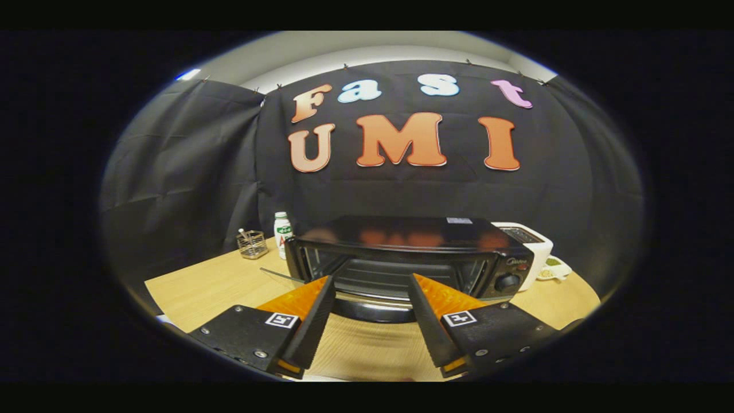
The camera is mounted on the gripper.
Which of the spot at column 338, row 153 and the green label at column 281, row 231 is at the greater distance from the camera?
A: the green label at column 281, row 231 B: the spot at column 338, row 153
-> B
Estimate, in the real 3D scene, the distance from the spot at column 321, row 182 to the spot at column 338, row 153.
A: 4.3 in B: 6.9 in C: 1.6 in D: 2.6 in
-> B
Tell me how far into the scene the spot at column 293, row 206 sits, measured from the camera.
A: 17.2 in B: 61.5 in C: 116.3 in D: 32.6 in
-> D
